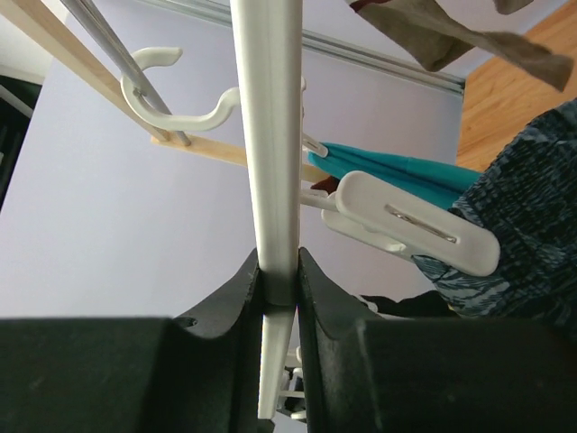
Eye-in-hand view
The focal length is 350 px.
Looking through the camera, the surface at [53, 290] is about 70.7 centimeters away.
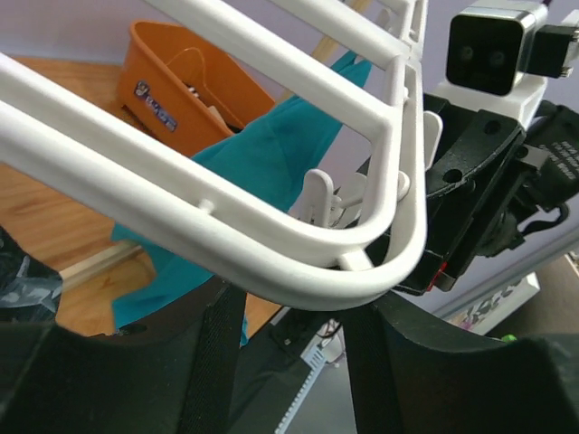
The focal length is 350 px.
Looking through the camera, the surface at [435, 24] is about 70.3 centimeters away.
